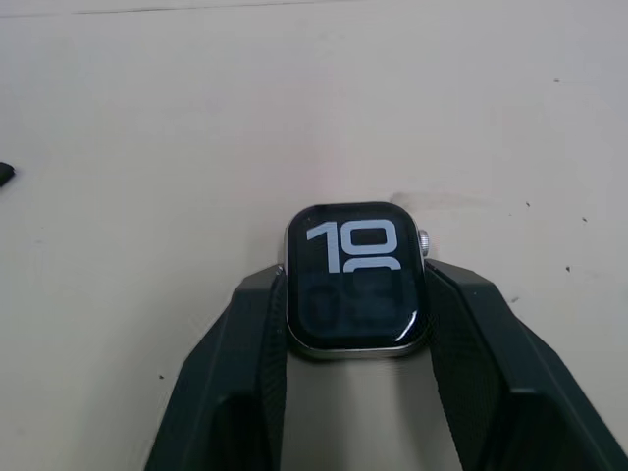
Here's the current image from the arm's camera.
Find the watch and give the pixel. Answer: 355,277
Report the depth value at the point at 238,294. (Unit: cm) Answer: 7.8 centimeters
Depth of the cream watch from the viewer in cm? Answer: Can't see any cream watch
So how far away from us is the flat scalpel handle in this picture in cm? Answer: Flat scalpel handle not visible
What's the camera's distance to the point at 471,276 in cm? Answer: 8.3 centimeters
